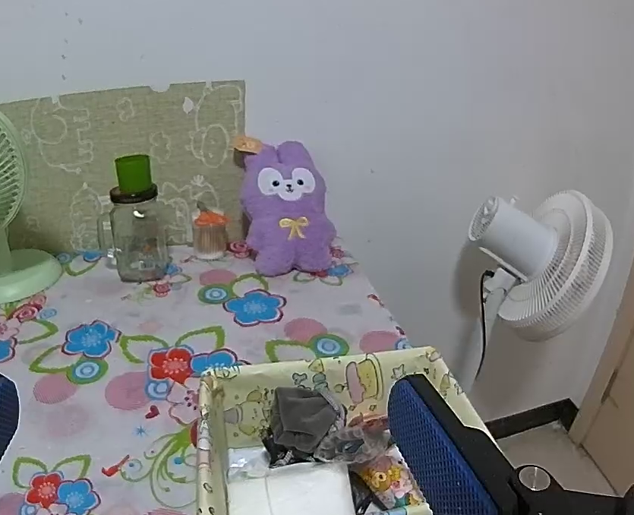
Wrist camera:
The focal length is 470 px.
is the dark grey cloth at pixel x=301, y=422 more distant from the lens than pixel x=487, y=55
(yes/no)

no

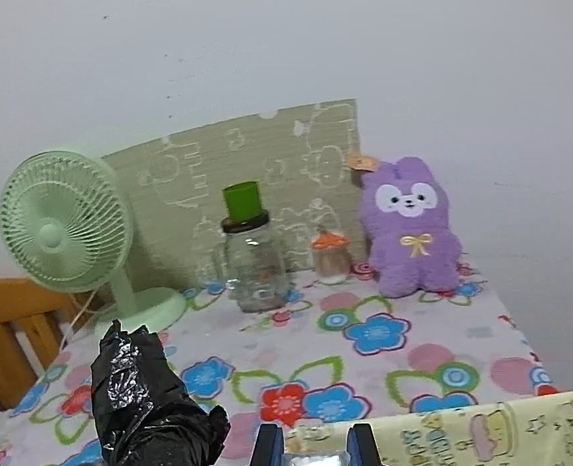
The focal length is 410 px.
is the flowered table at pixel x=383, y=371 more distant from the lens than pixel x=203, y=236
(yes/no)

no

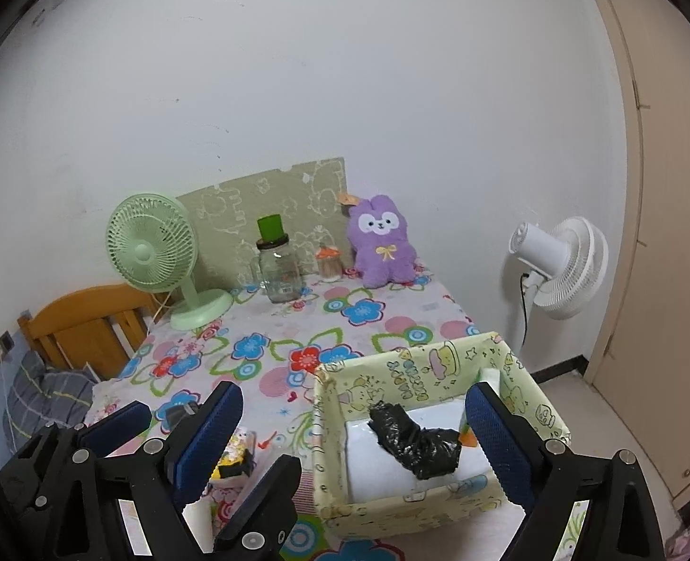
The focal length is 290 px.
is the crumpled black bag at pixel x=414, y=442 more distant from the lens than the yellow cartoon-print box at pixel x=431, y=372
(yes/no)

no

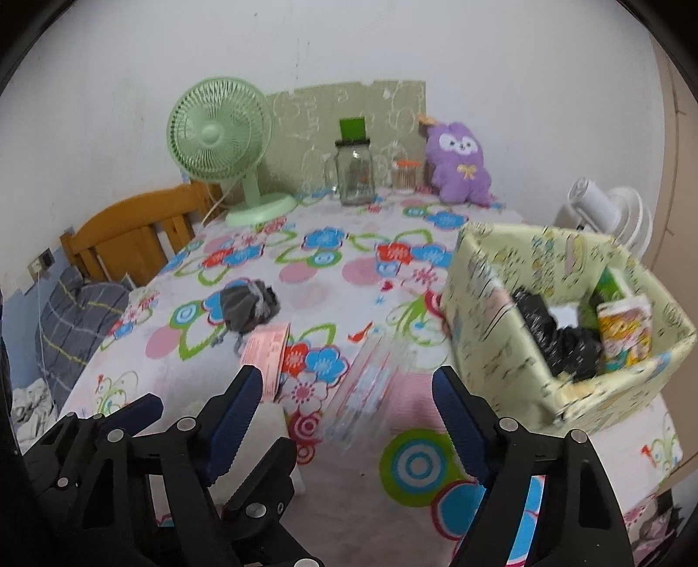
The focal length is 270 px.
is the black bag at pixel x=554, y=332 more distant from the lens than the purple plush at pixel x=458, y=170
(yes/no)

no

